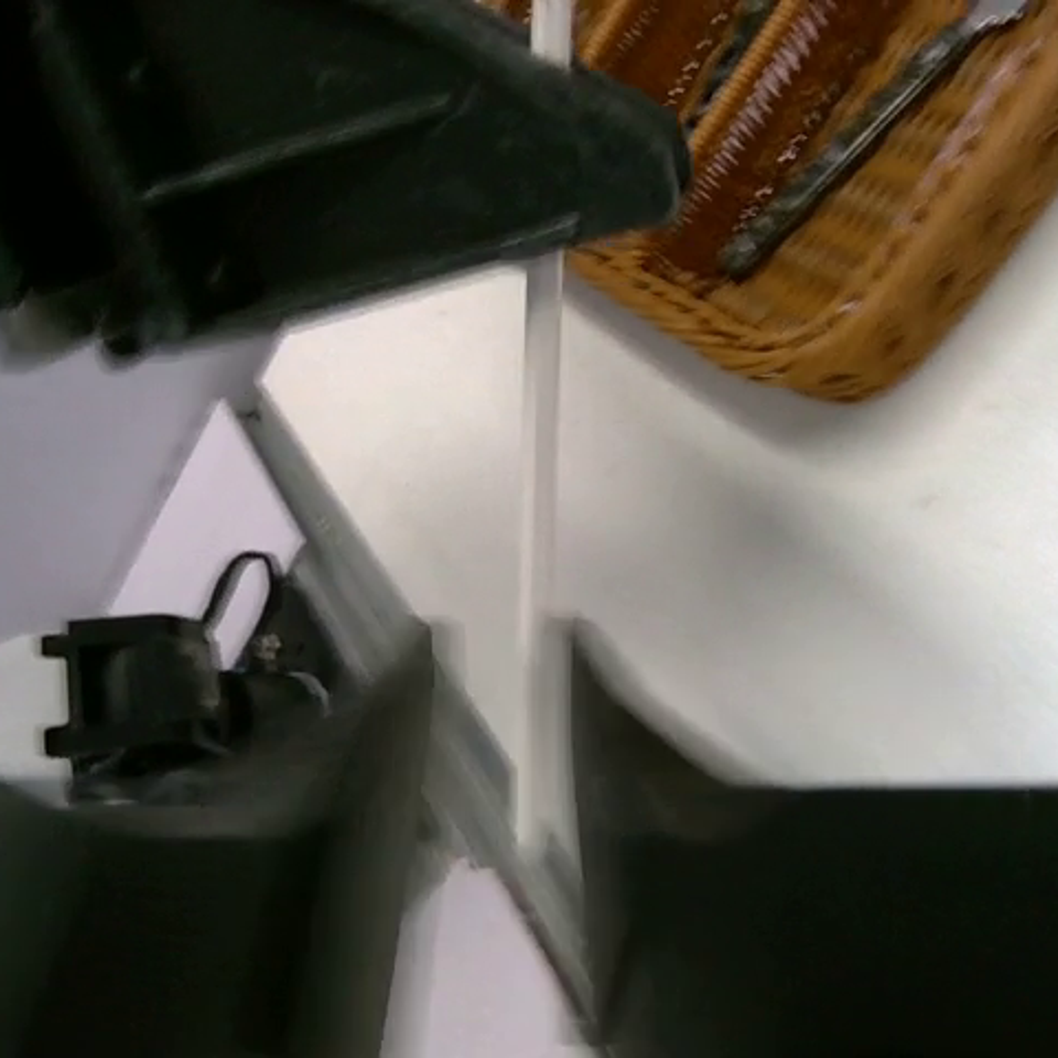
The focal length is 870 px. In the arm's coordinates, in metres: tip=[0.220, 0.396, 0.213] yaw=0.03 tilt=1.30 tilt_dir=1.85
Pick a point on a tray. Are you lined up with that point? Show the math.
Tray: pixel (933, 287)
Spot straight below the gripper: (906, 730)
Gap right in the image ≈ 0.040 m
Gap up in the image ≈ 0.134 m
Image right, in the arm's axes = (cos(yaw), sin(yaw)) = (cos(0.03), sin(0.03)) = (1.000, 0.030)
Image up, in the arm's axes = (-sin(yaw), cos(yaw)) = (-0.030, 1.000)
Move = gap right · image right + gap up · image up = 0.040 · (1.000, 0.030) + 0.134 · (-0.030, 1.000) = (0.036, 0.135) m
New position = tip + move = (0.220, 0.396) + (0.036, 0.135) = (0.256, 0.531) m
Distance to move = √(0.036² + 0.135²) = 0.140 m
Lined up (within 0.02 m)? 0.140 ≥ 0.02, so no
